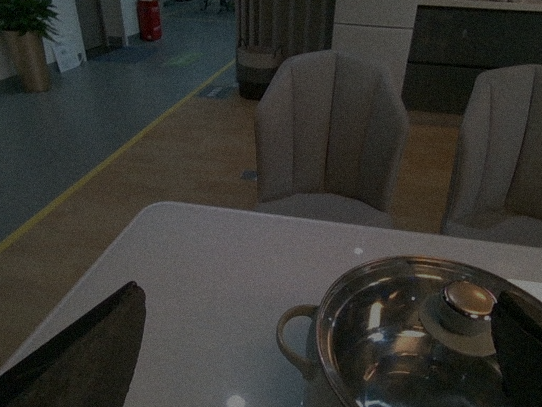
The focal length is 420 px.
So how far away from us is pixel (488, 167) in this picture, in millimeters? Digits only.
1329
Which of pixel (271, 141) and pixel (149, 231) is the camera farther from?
pixel (271, 141)
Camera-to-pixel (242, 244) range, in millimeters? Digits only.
738
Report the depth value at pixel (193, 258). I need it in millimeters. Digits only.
705
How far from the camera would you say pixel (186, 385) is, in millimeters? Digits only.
488
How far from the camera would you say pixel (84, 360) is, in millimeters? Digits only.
73
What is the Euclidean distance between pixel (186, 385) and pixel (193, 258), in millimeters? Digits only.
250
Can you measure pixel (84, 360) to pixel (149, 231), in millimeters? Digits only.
716
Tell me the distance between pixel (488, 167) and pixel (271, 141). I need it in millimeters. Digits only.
696
